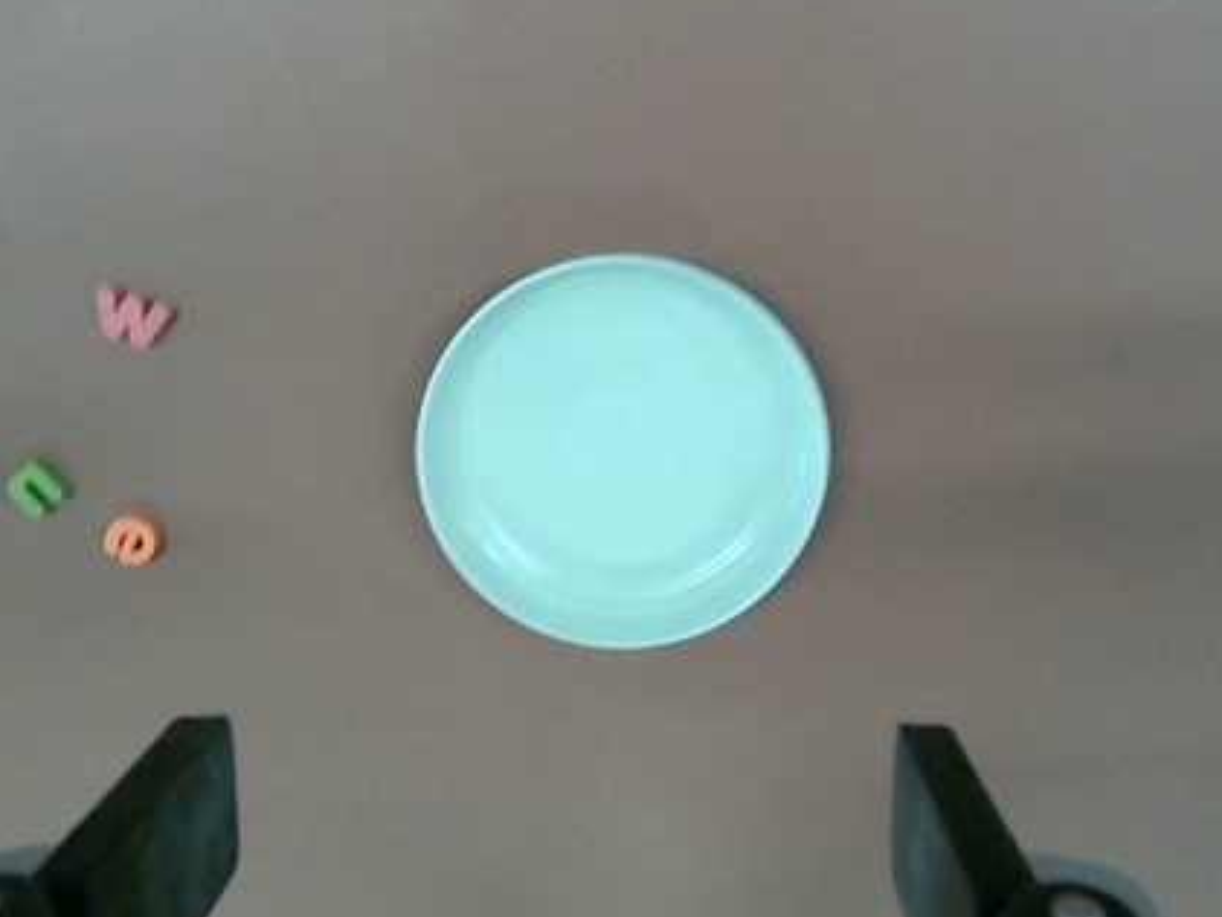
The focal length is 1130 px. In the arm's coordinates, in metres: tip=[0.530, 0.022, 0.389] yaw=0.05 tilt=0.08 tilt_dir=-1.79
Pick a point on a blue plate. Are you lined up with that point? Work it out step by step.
Blue plate: at (625, 422)
Where the gripper would land: (635, 310)
Gap right in the picture ≈ -0.006 m
Gap up in the picture ≈ -0.057 m
Picture right, in the arm's axes = (cos(yaw), sin(yaw)) = (cos(0.05), sin(0.05)) = (0.999, 0.050)
Picture up, in the arm's axes = (-sin(yaw), cos(yaw)) = (-0.050, 0.999)
Move = gap right × picture right + gap up × picture up = -0.006 × (0.999, 0.050) + (-0.057) × (-0.050, 0.999) = (-0.003, -0.057) m
New position = tip + move = (0.530, 0.022) + (-0.003, -0.057) = (0.527, -0.035) m
Length of the move = √((-0.003)² + (-0.057)²) = 0.057 m
Lined up (within 0.02 m)? 0.057 ≥ 0.02, so no
